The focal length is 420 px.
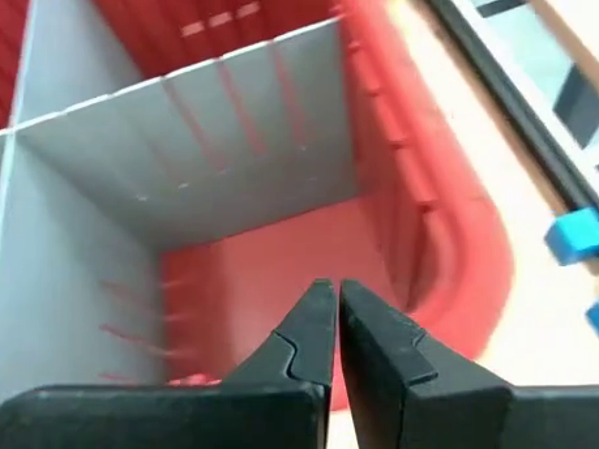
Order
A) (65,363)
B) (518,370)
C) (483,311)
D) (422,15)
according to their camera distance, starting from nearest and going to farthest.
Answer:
1. (483,311)
2. (65,363)
3. (518,370)
4. (422,15)

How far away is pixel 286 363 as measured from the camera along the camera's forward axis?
0.209 feet

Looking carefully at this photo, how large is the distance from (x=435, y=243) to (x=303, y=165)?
183 millimetres

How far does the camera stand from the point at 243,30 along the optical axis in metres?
0.415

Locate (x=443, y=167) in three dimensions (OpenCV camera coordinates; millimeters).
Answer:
(57, -23, 169)

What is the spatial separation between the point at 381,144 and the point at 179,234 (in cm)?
21.6

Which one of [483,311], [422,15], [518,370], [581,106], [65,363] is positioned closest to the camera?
[483,311]

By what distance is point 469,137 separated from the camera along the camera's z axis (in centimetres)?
40.4

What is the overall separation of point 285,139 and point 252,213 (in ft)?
0.282

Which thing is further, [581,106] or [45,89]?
[581,106]

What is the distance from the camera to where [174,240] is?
0.374 m

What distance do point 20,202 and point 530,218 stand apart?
0.368m

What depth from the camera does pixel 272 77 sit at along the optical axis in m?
0.261

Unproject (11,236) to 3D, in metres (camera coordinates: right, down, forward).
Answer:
(-0.149, 0.006, 0.219)

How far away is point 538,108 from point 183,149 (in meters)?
0.321

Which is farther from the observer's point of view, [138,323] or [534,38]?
[534,38]

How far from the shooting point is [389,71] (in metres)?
0.202

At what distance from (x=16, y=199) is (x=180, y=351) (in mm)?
175

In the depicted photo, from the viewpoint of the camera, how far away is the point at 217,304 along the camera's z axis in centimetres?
36.0

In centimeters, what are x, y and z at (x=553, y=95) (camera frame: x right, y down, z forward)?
(24.5, -12.4, 40.3)

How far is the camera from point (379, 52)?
0.688 ft

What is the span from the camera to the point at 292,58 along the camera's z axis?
253 mm

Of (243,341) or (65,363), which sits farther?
(243,341)
